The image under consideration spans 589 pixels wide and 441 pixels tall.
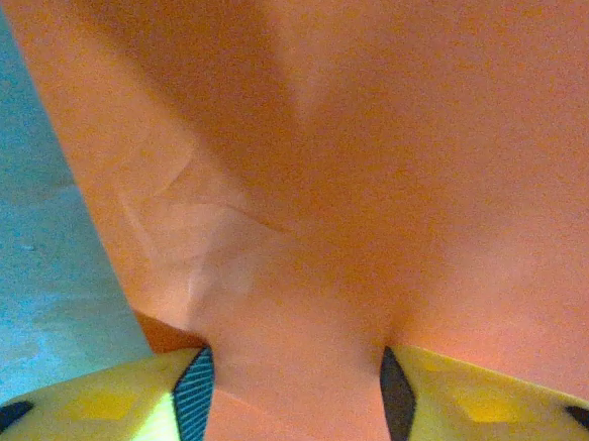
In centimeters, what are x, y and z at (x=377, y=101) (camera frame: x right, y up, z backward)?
(1.4, 2.0, -6.7)

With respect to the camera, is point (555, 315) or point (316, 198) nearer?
point (316, 198)

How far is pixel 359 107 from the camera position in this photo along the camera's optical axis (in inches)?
2.62

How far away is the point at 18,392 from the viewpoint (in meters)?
0.083

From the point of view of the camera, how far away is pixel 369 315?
97mm

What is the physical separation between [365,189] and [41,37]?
0.184ft

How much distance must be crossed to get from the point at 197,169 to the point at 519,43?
59mm

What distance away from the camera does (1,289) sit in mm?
69

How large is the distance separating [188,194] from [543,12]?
6.7 centimetres

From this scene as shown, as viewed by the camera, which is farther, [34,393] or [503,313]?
[503,313]

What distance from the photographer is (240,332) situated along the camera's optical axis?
0.297 feet

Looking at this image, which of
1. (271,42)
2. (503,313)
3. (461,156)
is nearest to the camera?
(271,42)

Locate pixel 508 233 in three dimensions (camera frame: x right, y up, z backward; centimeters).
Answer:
(5.0, -0.3, -9.3)

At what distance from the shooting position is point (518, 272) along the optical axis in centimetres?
9.8

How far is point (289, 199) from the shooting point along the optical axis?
74 millimetres

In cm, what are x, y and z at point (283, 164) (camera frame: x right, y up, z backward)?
(-0.2, 1.0, -7.0)

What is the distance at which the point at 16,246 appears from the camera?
65 millimetres

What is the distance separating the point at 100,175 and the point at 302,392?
79mm

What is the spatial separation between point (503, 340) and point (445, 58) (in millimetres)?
80

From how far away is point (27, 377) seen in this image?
0.268 feet

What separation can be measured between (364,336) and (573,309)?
56 millimetres

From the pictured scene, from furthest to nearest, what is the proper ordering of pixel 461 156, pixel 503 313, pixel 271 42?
1. pixel 503 313
2. pixel 461 156
3. pixel 271 42

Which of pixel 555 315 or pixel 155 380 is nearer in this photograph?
pixel 155 380
